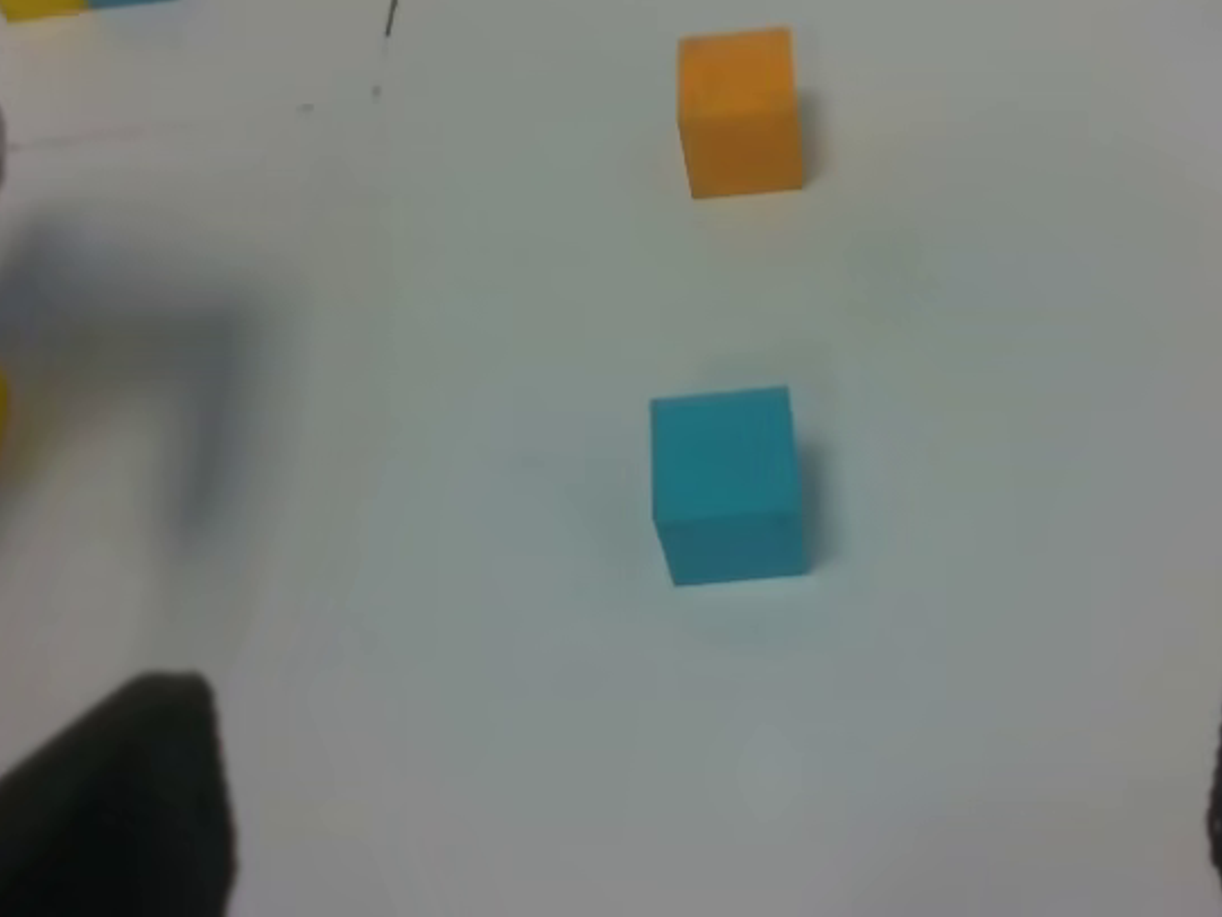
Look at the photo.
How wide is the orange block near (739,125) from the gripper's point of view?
That'd be about 4.0 cm.
